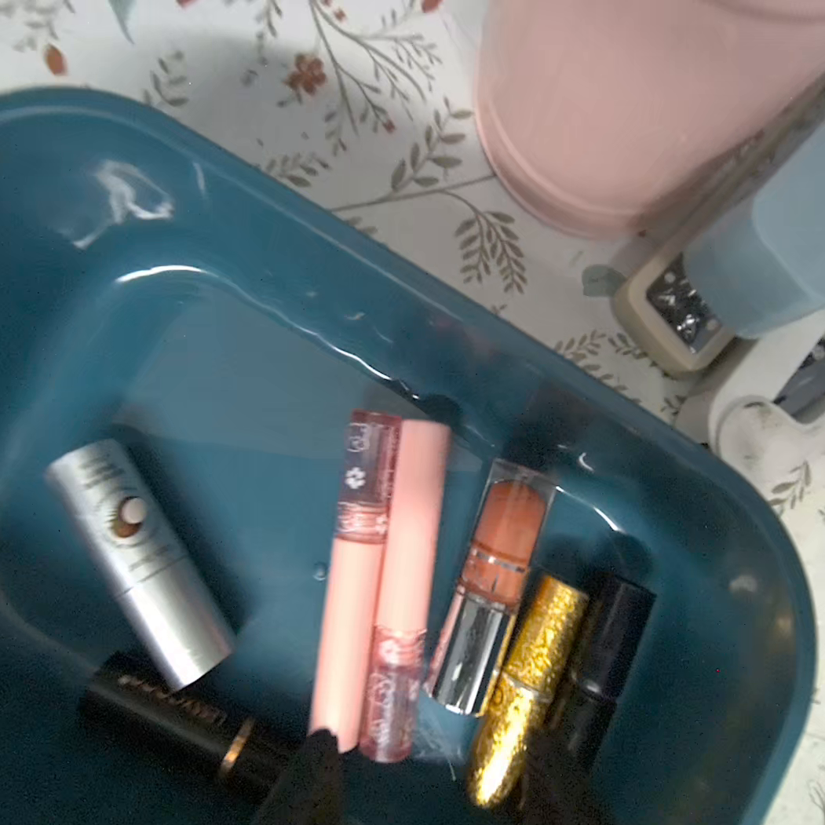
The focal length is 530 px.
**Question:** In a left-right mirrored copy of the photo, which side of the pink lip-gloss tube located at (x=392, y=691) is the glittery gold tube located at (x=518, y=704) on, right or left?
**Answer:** left

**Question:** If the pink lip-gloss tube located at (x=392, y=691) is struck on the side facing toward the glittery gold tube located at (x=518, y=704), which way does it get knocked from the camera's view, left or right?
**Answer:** left

